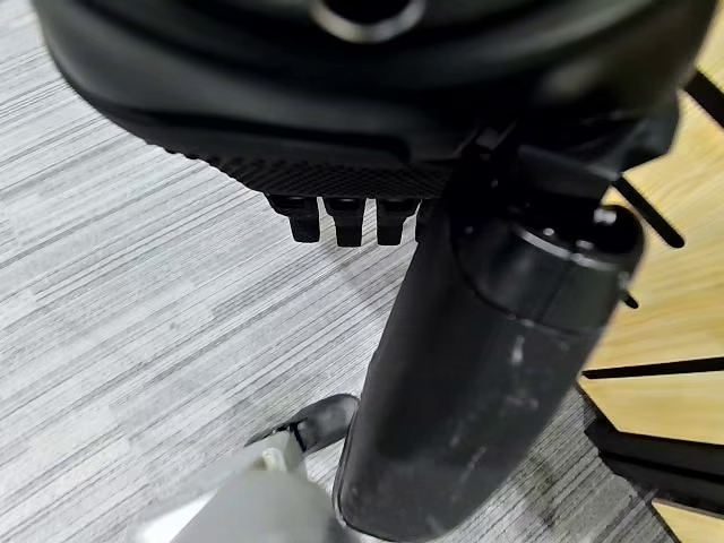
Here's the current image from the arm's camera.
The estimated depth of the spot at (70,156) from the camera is 680 mm.
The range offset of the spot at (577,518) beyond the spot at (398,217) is 408 mm.
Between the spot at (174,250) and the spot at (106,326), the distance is 168 mm.
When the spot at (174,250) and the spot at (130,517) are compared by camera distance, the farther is the spot at (174,250).
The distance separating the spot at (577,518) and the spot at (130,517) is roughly 697 mm.
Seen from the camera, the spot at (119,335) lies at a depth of 583 mm.
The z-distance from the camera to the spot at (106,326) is 586 mm.
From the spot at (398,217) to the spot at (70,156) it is 854 mm.
